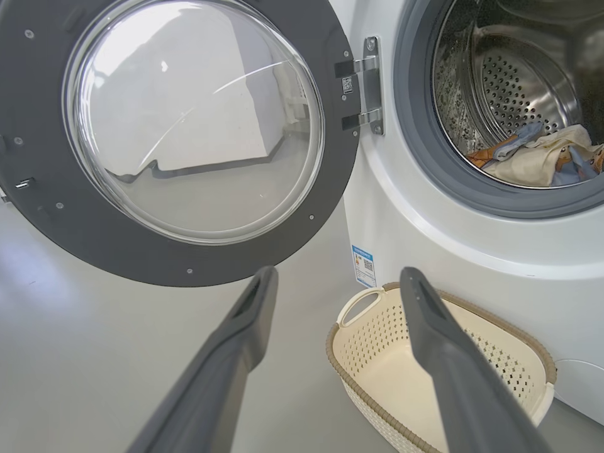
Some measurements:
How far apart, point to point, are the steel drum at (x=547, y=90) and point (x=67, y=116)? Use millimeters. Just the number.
729
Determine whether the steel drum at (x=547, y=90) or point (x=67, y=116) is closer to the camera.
point (x=67, y=116)
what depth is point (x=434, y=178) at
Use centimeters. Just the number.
43.0
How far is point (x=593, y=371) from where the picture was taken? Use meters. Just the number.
0.341
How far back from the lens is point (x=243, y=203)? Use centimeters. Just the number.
42.6
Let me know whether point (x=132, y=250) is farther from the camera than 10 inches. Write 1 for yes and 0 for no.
1
